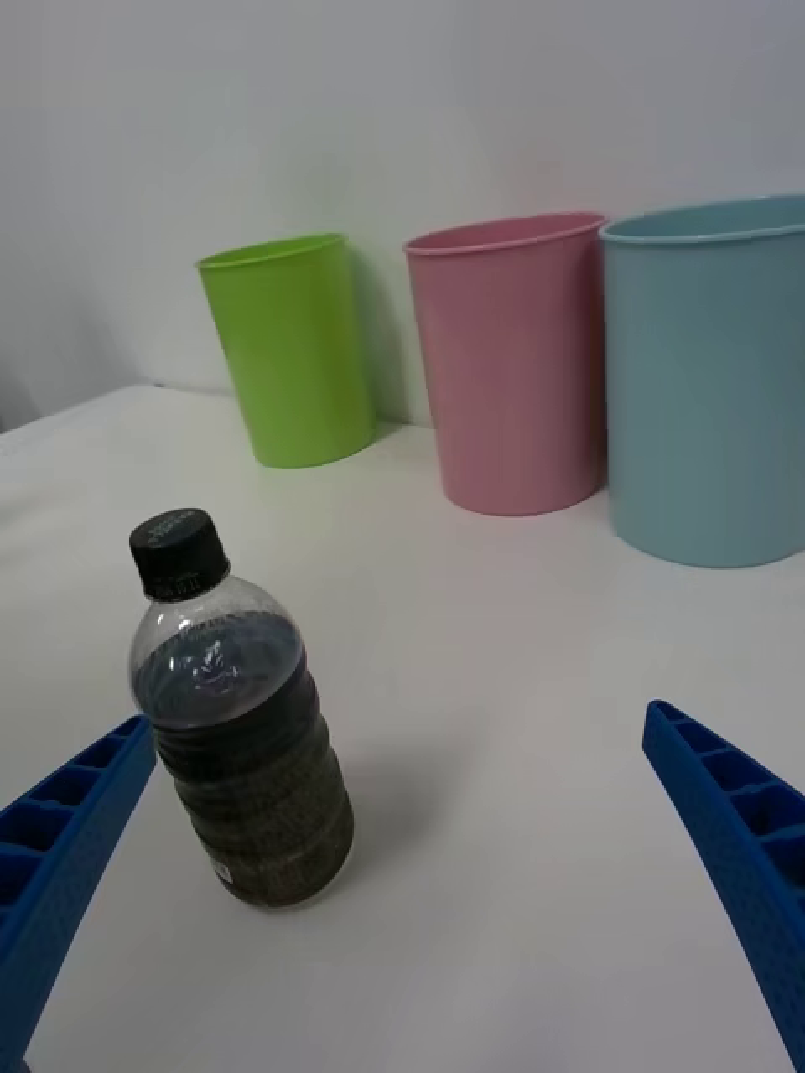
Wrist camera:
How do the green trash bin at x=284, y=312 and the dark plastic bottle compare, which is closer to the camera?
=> the dark plastic bottle
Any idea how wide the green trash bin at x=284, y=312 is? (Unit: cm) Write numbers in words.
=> fourteen centimetres
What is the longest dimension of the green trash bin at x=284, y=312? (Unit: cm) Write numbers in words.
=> twenty-seven centimetres
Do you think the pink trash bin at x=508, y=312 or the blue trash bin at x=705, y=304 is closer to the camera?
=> the blue trash bin
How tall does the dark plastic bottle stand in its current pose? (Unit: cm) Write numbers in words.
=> eighteen centimetres
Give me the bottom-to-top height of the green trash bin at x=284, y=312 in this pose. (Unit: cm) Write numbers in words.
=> twenty-two centimetres
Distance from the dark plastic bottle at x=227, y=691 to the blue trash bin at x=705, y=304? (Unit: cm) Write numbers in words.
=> thirty-four centimetres
